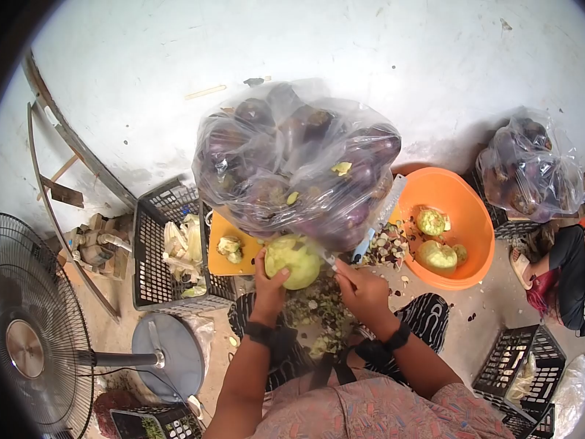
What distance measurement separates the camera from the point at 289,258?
39.8 centimetres

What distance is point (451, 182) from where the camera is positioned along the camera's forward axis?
80.2 centimetres

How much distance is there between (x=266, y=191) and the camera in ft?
1.37

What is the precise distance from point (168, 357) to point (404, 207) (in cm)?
120.5

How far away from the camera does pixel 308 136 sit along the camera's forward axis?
55.7cm

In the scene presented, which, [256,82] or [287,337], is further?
[256,82]

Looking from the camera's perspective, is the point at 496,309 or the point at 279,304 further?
the point at 496,309

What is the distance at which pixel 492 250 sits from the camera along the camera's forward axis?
2.003 ft

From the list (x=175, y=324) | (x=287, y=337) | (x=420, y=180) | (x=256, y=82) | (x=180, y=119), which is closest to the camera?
(x=287, y=337)

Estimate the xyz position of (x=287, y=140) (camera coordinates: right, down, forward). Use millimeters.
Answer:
(-14, -181, 497)

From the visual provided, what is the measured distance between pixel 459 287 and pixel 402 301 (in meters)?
0.24

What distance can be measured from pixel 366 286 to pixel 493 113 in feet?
3.14

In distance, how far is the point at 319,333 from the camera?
76.5 centimetres

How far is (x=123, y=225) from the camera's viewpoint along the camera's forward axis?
1.05m

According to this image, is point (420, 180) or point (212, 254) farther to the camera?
point (420, 180)

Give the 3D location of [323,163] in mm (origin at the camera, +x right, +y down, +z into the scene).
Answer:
(57, -108, 421)

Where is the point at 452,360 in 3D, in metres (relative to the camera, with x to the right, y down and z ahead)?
(0.628, 0.565, 0.596)

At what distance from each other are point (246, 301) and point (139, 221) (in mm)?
630

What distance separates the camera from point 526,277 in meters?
0.63

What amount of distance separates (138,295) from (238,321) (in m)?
0.47

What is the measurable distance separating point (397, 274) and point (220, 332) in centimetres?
75.9

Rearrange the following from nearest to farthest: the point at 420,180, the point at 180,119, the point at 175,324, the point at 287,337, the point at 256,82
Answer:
the point at 287,337 → the point at 256,82 → the point at 180,119 → the point at 175,324 → the point at 420,180

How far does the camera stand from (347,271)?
36.0 cm
